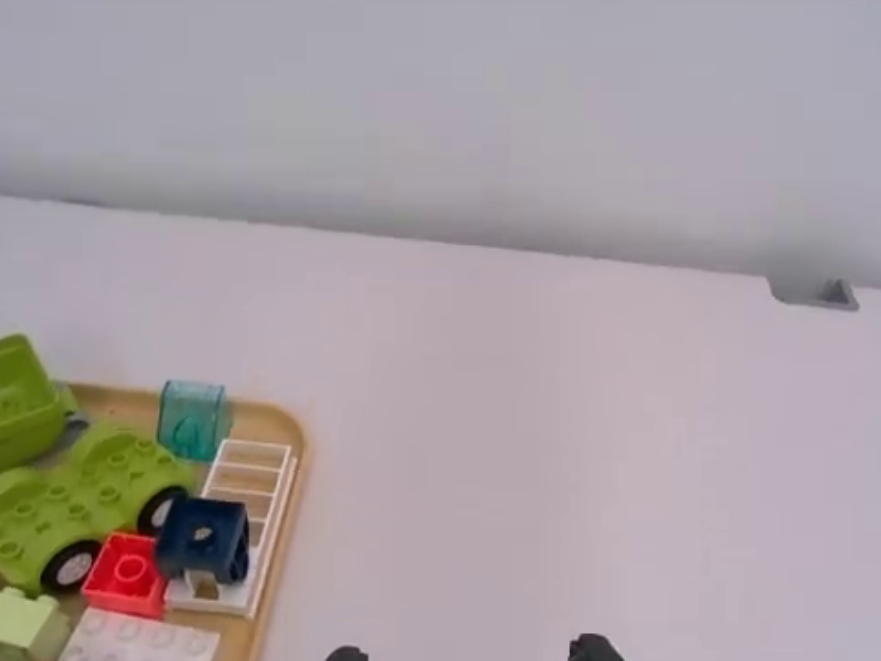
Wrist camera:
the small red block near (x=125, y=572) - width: 3 centimetres.
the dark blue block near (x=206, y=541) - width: 4 centimetres.
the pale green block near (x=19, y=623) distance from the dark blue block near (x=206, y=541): 8 centimetres.
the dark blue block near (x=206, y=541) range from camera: 31 centimetres.
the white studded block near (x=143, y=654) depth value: 31 centimetres.
